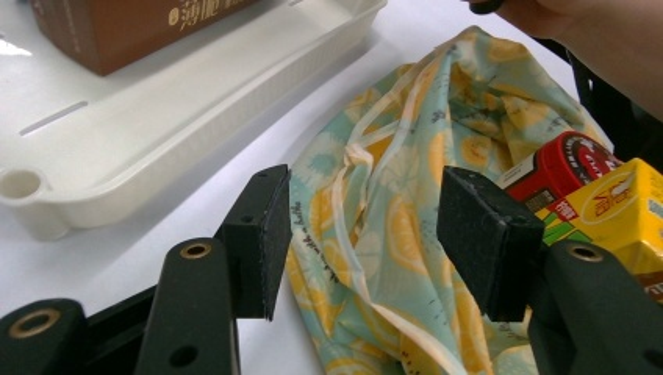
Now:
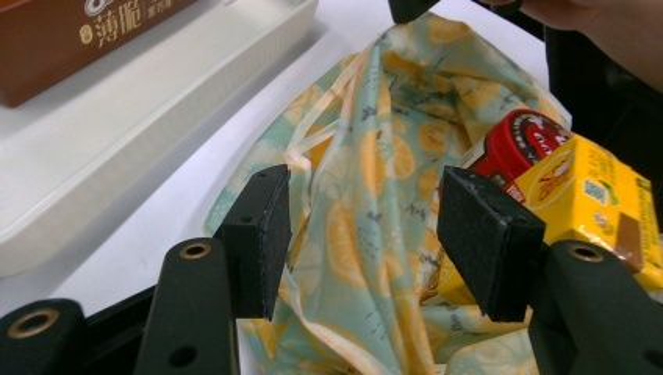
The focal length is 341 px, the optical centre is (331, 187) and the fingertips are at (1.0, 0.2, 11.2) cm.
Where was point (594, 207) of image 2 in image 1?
[659, 223]
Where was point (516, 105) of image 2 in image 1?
[564, 128]
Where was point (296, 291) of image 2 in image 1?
[361, 272]
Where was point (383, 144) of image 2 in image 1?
[447, 147]
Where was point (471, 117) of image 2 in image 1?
[516, 136]
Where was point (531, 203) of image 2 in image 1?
[586, 218]
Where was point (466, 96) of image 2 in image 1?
[514, 115]
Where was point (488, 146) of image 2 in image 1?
[538, 162]
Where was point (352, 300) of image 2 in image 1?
[414, 287]
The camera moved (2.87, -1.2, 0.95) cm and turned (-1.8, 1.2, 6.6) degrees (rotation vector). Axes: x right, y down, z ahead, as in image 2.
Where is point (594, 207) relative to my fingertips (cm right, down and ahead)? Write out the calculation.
Match in image 1: (659, 223)
Lens distortion: small
Corrected for the turn = (659, 223) rotated by (1.8, -1.2, -6.6) degrees = (646, 175)
Disparity in x = 646 - 594 = 52 px
Pixels from centre = 646 - 331 = 315 px
Depth = (focal length * move right - pixels from centre * move ahead) / disparity = (341 * 2.87 - 315 * 0.95) / 52 = (978.67 - 299.25) / 52 = 679.42 / 52 = 13.1 cm
Right of the camera ~ 10.3 cm
Down from the camera ~ 0.8 cm
From the fingertips = (right, down, depth) - fingertips = (10.3, 0.8, 13.1) - (1.0, 0.2, 11.2) = (9.3, 0.6, 1.9) cm
Is that point where the fingertips would close? no
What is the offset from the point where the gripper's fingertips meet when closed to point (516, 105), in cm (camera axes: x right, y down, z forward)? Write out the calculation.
Match in image 1: (564, 128)
Lens distortion: small
Corrected for the turn = (564, 128) rotated by (1.8, -1.2, -6.6) degrees = (546, 92)
Disparity in x = 546 - 516 = 30 px
Pixels from centre = 546 - 331 = 215 px
Depth = (focal length * move right - pixels from centre * move ahead) / disparity = (341 * 2.87 - 215 * 0.95) / 30 = (978.67 - 204.25) / 30 = 774.42 / 30 = 25.8 cm
Right of the camera ~ 14.2 cm
Down from the camera ~ -6.3 cm
From the fingertips = (right, down, depth) - fingertips = (14.2, -6.3, 25.8) - (1.0, 0.2, 11.2) = (13.2, -6.5, 14.6) cm
Is that point where the fingertips would close? no
